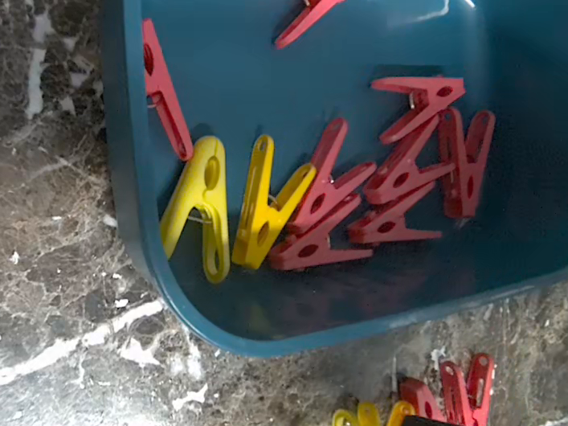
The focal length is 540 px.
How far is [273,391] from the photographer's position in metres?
0.273

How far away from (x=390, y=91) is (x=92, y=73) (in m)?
0.160

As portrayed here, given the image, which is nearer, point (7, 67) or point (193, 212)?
point (7, 67)

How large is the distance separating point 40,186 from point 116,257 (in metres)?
0.043

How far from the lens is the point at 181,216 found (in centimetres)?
22.0

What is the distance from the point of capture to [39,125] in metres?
0.202

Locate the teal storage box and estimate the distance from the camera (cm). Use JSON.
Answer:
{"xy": [565, 32], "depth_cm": 31.4}

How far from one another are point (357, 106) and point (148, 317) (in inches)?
5.79

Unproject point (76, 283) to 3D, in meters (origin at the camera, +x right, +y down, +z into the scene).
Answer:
(-0.087, 0.027, 0.212)

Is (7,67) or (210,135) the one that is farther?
(210,135)

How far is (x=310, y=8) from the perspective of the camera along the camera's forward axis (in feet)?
0.872

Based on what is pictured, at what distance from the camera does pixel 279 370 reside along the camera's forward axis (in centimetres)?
27.5

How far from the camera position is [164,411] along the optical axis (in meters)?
0.237

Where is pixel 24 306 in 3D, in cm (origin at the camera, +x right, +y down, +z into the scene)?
(-10.4, 3.5, 19.9)

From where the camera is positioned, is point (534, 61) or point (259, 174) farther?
point (534, 61)

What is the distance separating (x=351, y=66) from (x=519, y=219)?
12.3 cm

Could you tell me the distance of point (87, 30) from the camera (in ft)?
0.701

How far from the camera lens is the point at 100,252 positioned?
0.715 feet
